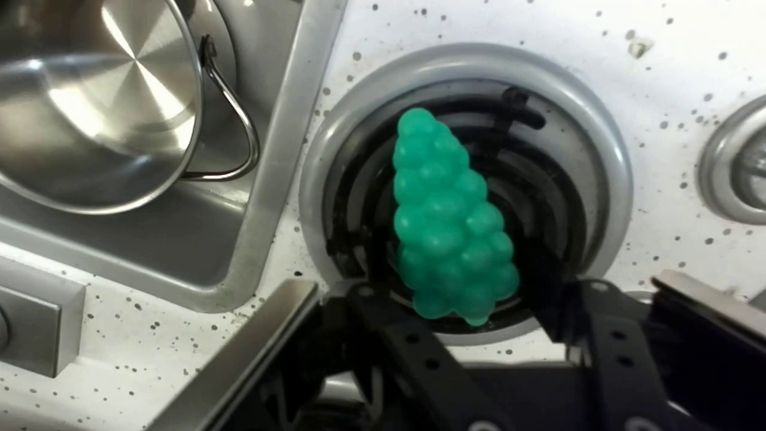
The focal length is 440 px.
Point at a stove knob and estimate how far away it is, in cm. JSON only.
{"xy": [748, 165], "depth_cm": 16.1}
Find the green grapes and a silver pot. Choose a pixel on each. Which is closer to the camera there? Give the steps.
Green grapes: at (440, 203), depth ≈ 14.2 cm
Silver pot: at (128, 114), depth ≈ 21.5 cm
Compare the depths: 14.2 < 21.5
Answer: green grapes
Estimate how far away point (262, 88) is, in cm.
21.5
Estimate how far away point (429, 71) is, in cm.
16.0
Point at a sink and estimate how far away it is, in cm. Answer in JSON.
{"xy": [266, 206], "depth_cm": 19.5}
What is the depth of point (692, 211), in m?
0.176
